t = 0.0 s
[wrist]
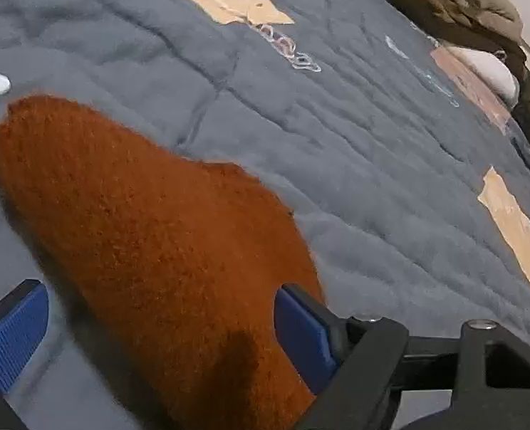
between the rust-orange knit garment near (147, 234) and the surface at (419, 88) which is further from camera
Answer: the surface at (419, 88)
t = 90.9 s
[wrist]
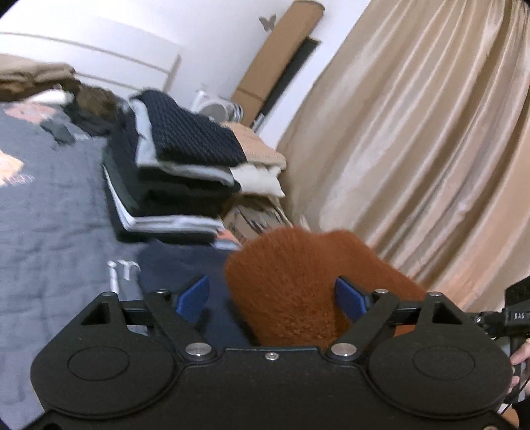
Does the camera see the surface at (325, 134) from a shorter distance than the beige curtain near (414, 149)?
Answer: nope
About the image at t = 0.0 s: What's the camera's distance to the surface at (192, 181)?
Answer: 22 centimetres
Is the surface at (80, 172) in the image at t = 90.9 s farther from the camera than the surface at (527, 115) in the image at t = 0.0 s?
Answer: nope
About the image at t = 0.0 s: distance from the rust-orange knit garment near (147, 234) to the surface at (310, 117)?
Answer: 29 centimetres
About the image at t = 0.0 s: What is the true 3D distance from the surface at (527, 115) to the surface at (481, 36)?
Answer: 22 centimetres
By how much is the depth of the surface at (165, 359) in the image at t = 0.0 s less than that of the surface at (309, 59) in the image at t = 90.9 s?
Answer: 115 centimetres
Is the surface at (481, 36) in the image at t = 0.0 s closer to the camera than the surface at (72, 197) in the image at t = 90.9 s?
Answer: nope
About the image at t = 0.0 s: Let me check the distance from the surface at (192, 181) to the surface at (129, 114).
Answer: 10 centimetres
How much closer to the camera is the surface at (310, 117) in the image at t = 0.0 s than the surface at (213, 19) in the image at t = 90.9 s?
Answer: 74 centimetres
